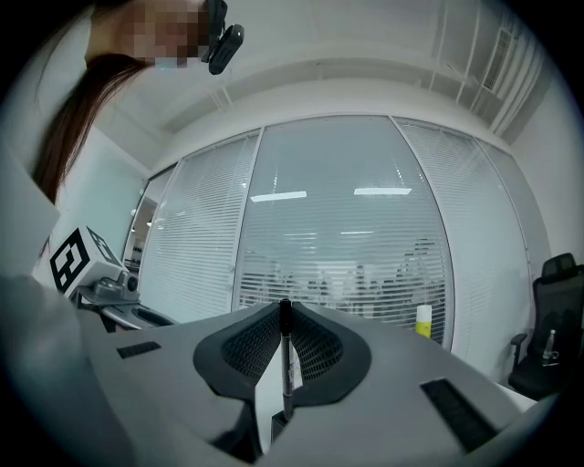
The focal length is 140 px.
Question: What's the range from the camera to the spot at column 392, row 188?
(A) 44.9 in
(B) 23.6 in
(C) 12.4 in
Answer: (B) 23.6 in

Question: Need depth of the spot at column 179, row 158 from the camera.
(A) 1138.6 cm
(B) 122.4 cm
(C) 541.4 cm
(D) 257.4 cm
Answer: (B) 122.4 cm

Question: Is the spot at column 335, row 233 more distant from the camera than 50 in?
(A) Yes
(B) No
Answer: (B) No

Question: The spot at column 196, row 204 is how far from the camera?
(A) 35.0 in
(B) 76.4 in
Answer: (A) 35.0 in

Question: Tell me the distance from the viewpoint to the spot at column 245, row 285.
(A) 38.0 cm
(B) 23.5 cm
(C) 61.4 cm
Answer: (C) 61.4 cm

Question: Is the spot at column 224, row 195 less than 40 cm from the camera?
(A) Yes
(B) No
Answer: (B) No

